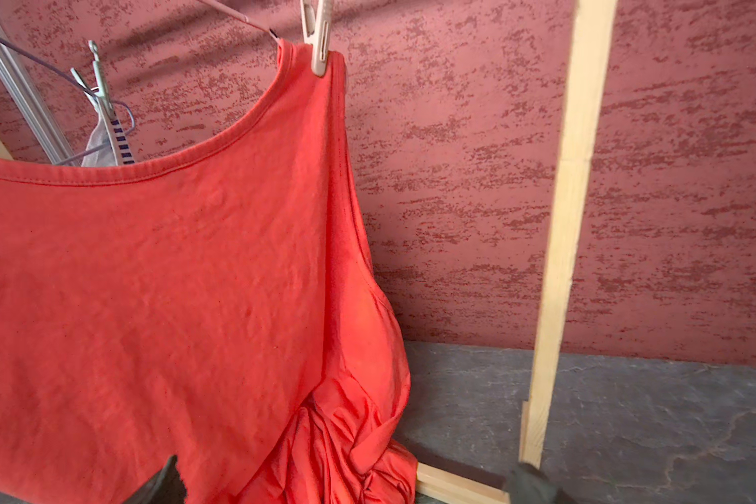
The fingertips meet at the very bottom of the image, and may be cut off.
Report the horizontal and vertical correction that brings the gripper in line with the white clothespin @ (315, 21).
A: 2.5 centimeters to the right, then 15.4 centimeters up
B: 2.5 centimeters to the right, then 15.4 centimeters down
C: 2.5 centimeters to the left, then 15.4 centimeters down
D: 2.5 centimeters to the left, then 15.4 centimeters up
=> D: 2.5 centimeters to the left, then 15.4 centimeters up
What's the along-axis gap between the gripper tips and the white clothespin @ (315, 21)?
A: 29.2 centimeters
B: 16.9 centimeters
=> A: 29.2 centimeters
